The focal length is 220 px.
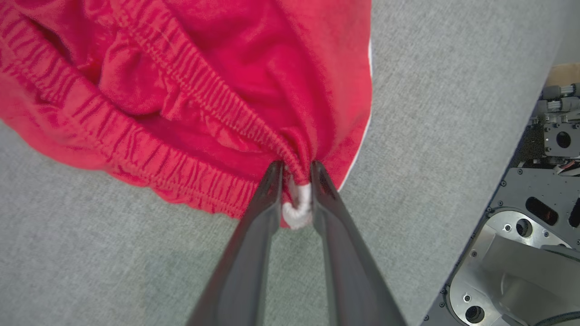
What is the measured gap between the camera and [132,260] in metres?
0.102

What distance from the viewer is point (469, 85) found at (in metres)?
0.117

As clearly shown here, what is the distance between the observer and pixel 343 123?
0.100 m

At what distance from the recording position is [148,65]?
0.305 feet

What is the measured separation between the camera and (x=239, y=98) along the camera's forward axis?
9.3cm

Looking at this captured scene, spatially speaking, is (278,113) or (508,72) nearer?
(278,113)

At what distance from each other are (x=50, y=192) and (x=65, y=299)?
0.055 metres

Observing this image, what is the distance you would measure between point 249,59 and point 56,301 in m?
0.153

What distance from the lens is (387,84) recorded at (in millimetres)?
111

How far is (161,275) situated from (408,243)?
0.125 m

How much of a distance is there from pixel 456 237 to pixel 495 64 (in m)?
0.101

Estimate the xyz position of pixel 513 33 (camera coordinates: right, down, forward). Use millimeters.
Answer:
(132, -72, 122)

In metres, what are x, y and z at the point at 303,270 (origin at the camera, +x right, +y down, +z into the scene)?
(0.007, 0.057, 0.108)

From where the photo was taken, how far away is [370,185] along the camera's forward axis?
0.111 meters

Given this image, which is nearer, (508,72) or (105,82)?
(105,82)

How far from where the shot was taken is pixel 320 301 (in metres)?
0.109

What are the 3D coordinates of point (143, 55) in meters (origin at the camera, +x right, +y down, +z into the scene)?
(-0.062, -0.043, 0.092)

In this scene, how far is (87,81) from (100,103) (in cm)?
1.2

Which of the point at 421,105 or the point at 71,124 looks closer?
the point at 71,124

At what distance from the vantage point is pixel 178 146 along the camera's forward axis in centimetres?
9.8

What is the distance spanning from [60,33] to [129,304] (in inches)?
4.99
